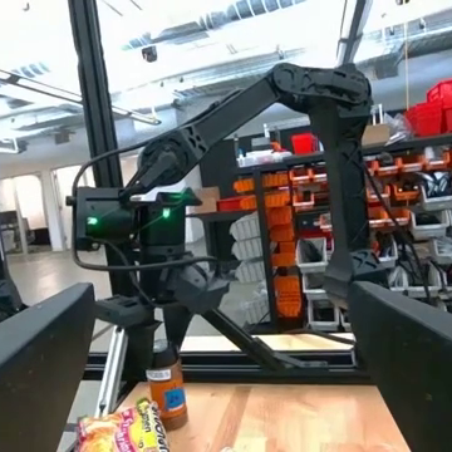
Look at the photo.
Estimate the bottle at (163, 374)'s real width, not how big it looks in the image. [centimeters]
About 4.2 centimeters.
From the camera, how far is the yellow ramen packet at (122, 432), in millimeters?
About 440 millimeters.
